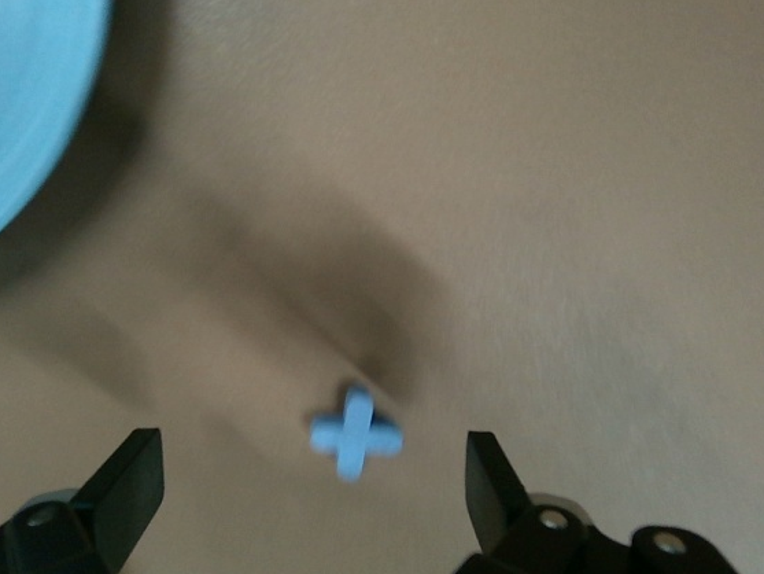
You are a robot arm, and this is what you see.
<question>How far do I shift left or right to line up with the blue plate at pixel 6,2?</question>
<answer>left 8.1 centimeters</answer>
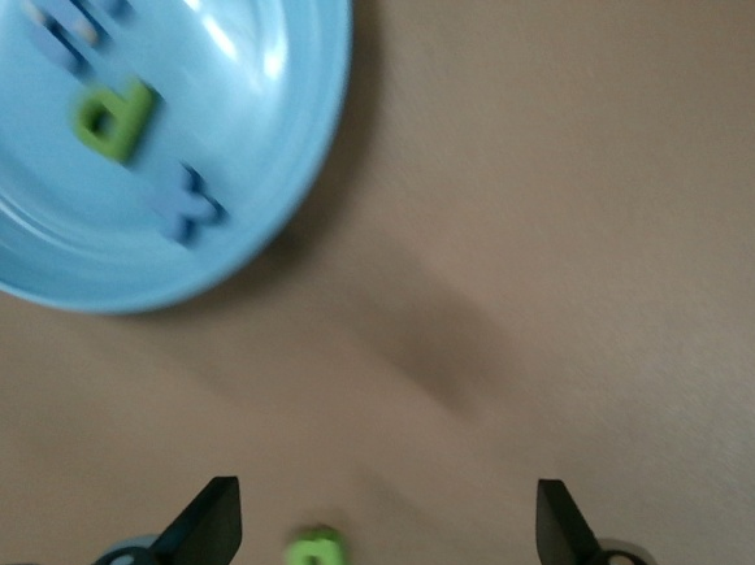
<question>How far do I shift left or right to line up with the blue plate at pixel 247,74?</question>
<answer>left 5.4 centimeters</answer>
